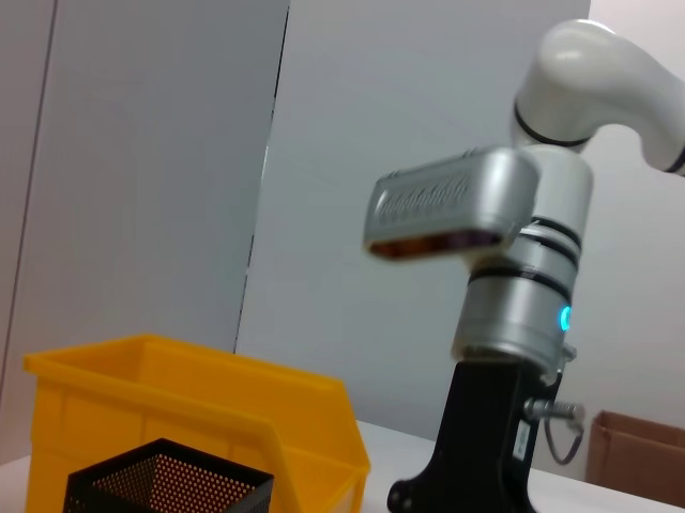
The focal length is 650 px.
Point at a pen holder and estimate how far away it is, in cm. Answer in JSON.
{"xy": [162, 482], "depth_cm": 35.8}
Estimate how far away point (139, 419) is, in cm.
41.7
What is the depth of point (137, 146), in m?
0.642
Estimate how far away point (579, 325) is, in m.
2.546
